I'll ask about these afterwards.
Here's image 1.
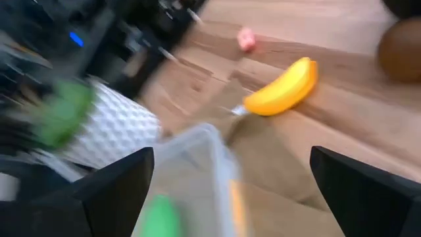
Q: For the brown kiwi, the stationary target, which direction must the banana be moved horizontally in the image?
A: right
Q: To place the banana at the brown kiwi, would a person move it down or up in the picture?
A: up
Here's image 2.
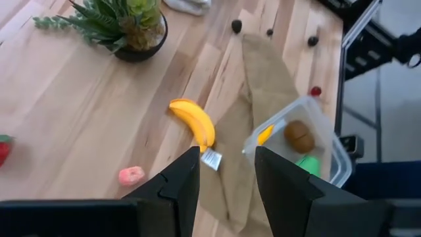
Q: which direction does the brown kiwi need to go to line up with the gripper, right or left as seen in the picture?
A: left
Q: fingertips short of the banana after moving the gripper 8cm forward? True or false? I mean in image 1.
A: true
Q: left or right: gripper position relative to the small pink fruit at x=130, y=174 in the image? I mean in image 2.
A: right
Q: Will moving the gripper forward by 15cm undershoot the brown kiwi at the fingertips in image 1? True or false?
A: false
